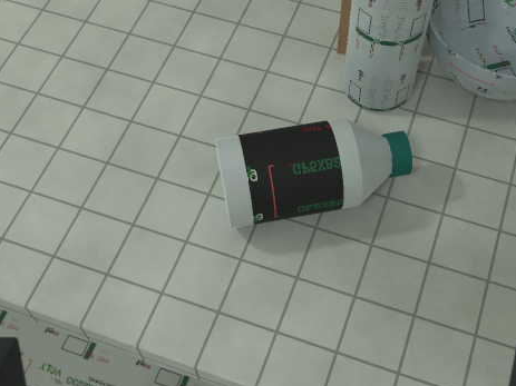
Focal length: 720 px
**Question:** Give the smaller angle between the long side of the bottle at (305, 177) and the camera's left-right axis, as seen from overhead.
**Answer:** 10 degrees

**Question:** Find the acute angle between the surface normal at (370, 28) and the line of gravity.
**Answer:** 90 degrees

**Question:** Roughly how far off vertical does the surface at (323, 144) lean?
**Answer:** 87 degrees

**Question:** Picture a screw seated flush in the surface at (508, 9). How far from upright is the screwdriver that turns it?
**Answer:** 52 degrees

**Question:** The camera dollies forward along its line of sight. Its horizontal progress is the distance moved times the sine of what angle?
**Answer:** 31 degrees

